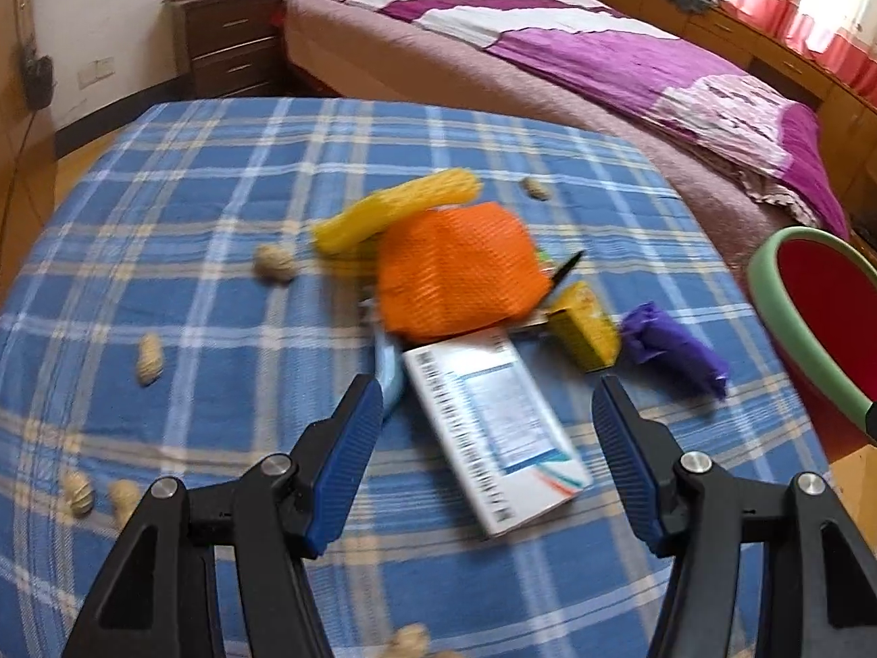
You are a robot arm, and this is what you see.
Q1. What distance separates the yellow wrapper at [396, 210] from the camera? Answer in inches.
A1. 7.3

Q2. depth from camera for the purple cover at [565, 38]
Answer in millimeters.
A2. 939

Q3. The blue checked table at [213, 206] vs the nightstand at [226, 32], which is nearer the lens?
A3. blue checked table

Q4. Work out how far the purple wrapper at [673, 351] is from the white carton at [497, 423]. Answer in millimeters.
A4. 107

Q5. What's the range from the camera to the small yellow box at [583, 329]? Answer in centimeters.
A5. 20.0

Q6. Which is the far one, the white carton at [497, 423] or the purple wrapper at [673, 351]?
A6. purple wrapper

